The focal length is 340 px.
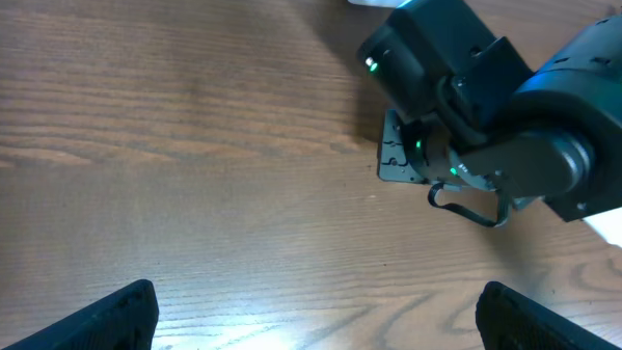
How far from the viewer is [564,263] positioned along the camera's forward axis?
493 mm

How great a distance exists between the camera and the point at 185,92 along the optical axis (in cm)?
35.0

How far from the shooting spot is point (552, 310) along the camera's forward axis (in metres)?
0.479

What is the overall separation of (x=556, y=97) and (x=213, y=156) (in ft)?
0.961

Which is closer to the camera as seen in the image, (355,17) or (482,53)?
(482,53)

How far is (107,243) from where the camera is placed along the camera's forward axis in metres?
0.318

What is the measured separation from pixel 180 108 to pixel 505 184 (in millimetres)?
302

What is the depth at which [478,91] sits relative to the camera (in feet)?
0.659

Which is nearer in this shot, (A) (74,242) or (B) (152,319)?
(B) (152,319)

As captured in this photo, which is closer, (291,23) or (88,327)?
(88,327)

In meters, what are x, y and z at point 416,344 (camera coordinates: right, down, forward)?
(0.131, 0.209, 0.408)

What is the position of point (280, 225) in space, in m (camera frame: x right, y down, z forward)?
(-0.033, 0.056, 0.369)

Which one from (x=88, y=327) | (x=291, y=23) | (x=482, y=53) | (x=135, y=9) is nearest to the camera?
(x=88, y=327)

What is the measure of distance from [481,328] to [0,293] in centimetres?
37.7

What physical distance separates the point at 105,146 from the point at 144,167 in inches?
1.57

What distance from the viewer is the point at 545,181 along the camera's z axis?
7.67 inches

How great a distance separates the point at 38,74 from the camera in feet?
1.025

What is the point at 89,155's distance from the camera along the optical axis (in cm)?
31.9

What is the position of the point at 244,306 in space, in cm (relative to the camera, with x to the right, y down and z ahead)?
(-6.9, 13.8, 35.1)

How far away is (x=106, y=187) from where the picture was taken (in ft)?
1.054

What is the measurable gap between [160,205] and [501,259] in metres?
0.438

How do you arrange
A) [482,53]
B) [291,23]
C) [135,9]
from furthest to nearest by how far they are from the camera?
[291,23] > [135,9] > [482,53]

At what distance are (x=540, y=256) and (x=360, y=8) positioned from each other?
1.403ft
